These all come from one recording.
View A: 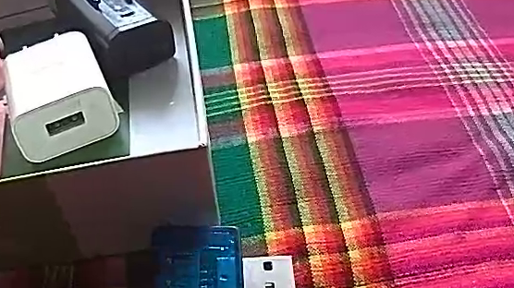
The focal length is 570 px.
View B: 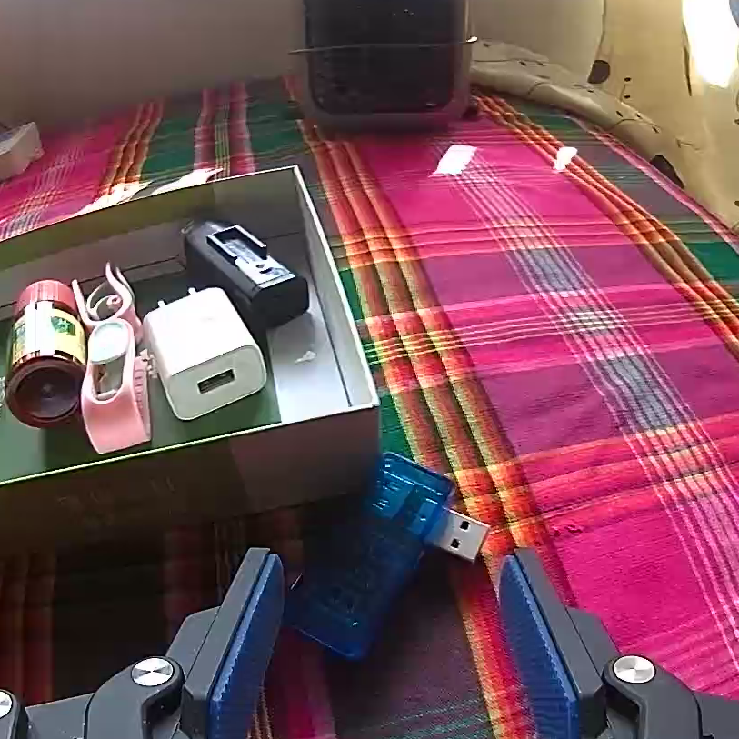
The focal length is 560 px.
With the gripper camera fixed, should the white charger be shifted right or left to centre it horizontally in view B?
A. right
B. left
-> A. right
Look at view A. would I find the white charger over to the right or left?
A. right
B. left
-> B. left
